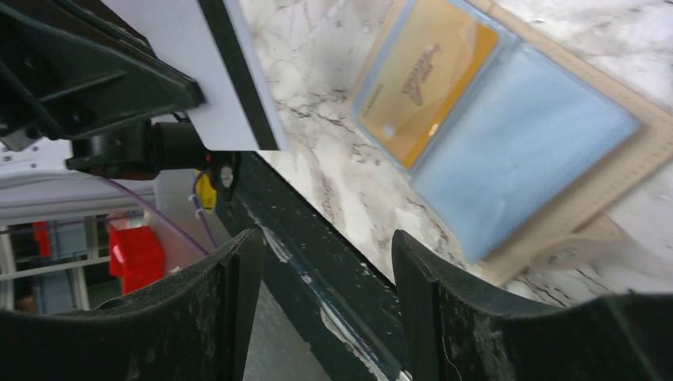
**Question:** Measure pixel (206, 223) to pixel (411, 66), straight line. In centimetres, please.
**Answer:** 41.3 centimetres

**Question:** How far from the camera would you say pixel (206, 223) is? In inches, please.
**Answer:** 20.1 inches

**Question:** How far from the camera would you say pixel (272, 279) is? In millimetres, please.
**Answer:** 372 millimetres

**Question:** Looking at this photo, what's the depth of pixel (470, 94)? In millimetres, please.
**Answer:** 174 millimetres

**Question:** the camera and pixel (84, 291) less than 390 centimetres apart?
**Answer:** yes

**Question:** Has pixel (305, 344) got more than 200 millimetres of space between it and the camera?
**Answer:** yes

